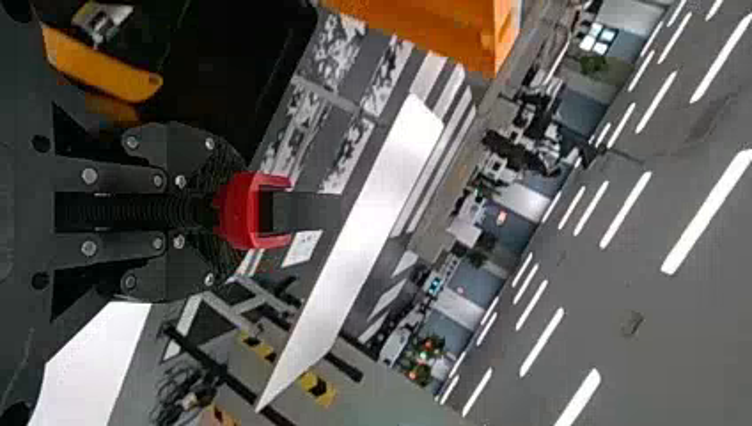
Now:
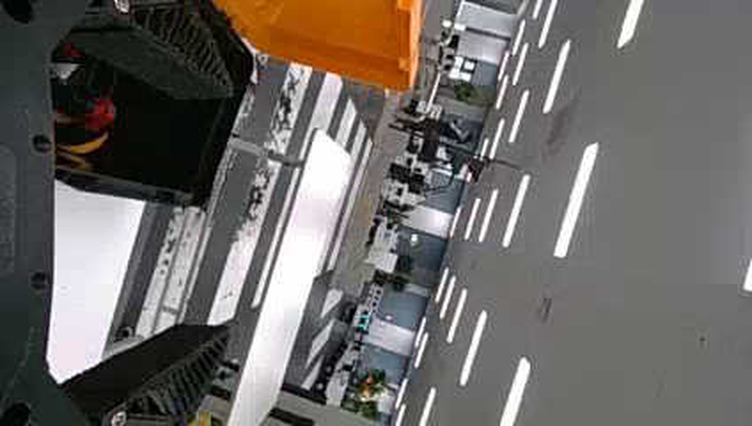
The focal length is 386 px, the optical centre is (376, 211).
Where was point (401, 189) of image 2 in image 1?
[499, 163]
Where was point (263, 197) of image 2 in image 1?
[353, 152]
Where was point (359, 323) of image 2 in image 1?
[429, 289]
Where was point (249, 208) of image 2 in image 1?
[338, 160]
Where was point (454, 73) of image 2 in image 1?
[587, 43]
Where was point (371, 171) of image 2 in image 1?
[470, 141]
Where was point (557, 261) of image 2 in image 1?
[662, 277]
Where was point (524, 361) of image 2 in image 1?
[594, 372]
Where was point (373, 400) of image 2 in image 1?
[428, 364]
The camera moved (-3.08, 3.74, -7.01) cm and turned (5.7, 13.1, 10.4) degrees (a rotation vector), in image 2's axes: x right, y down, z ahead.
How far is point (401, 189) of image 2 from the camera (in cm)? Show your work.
Same point in image 1: (499, 163)
Lens distortion: small
Corrected for the turn = (499, 163) rotated by (-5.7, -13.1, -10.4) degrees = (400, 190)
Disparity in x = 400 - 401 = -1 px, too small to triangulate
Depth by eye ≈ 944.7 cm
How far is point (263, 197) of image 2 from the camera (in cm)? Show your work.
Same point in image 1: (353, 152)
Lens distortion: small
Corrected for the turn = (353, 152) rotated by (-5.7, -13.1, -10.4) degrees = (255, 203)
Disparity in x = 255 - 263 = -8 px, too small to triangulate
Depth by eye ≈ 281.7 cm
